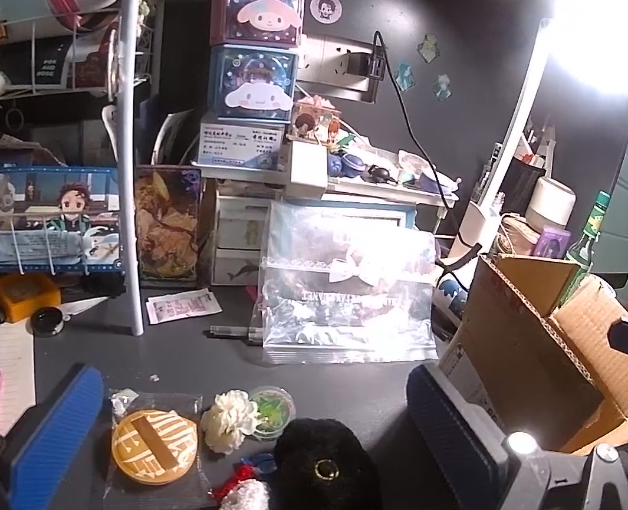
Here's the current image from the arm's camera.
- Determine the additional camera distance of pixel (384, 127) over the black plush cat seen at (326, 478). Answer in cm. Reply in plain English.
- 36.9 cm behind.
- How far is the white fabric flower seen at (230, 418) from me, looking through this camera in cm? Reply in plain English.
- Estimated at 26.4 cm.
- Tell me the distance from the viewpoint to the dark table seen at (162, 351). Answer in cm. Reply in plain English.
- The dark table seen at (162, 351) sits about 34.3 cm away.
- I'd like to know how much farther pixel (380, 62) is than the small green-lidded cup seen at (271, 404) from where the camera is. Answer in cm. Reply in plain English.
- About 21.8 cm further away.
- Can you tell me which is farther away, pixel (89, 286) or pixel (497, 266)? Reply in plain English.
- The farther one is pixel (89, 286).
